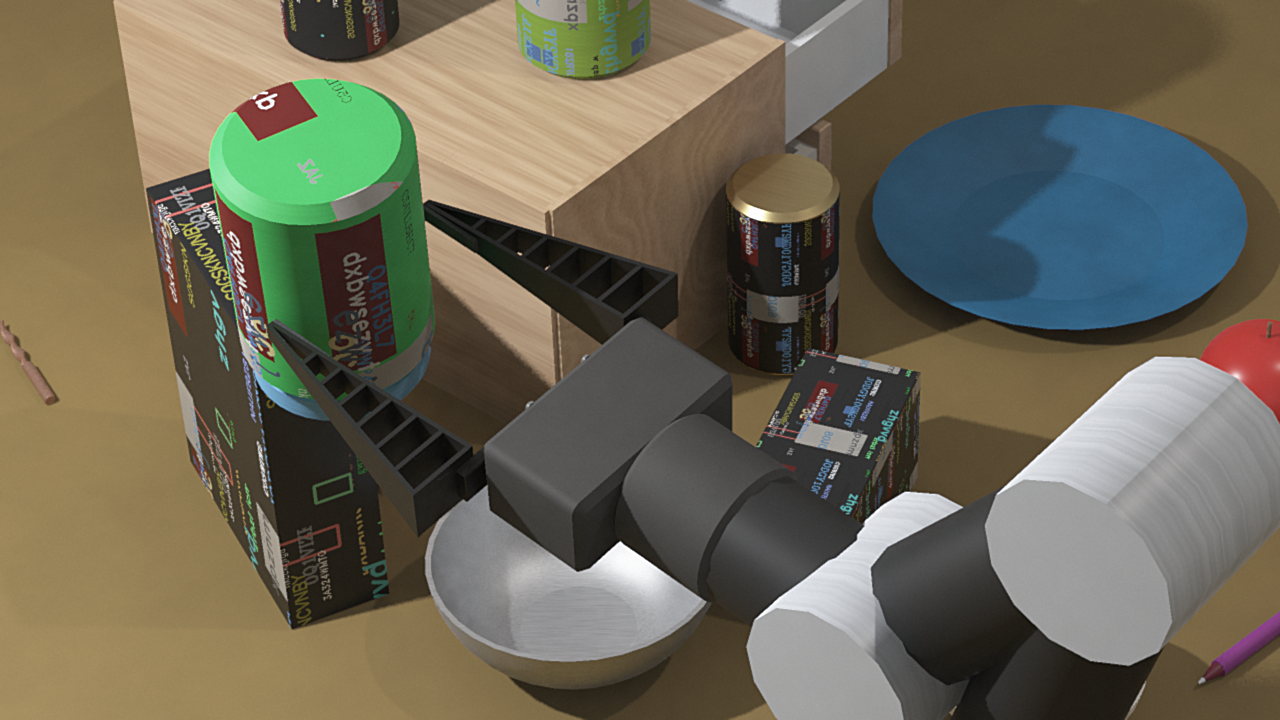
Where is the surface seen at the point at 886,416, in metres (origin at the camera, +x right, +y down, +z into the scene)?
(0.135, 0.031, 1.727)

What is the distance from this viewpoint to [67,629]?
173.3 cm

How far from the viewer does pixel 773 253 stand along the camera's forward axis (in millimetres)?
1816

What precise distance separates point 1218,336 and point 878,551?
25.20 inches

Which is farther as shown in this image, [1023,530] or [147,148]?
[147,148]

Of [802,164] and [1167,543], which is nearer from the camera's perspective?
[1167,543]

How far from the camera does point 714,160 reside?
1832 millimetres

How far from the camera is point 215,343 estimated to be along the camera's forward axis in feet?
5.49

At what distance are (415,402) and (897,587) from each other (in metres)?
0.73

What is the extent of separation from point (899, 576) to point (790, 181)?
66.4 centimetres

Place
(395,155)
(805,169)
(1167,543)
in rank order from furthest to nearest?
(805,169) > (395,155) > (1167,543)

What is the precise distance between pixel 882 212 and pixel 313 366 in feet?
2.31

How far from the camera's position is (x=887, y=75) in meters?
2.12

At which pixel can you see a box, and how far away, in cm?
(254, 442), 166.2 cm

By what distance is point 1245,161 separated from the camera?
2030 millimetres

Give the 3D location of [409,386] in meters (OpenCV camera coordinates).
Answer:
(-0.103, 0.012, 1.410)

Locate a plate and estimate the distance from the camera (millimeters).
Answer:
[1059, 217], 1984 millimeters

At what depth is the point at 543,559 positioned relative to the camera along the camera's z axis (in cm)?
174.7

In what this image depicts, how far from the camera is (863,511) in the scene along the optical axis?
169.2 centimetres
